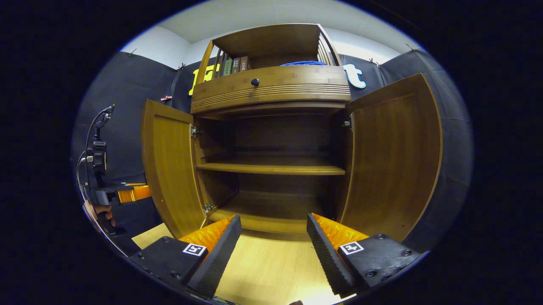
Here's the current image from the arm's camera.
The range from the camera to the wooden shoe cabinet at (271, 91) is 0.381 meters.
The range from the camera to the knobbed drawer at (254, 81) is 0.370 meters.
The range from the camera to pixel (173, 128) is 0.371 meters.
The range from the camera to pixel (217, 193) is 0.656 meters.
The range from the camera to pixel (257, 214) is 0.623 meters.
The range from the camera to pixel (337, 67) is 0.321 meters.
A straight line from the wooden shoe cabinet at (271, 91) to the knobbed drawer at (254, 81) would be 0.069 meters long.
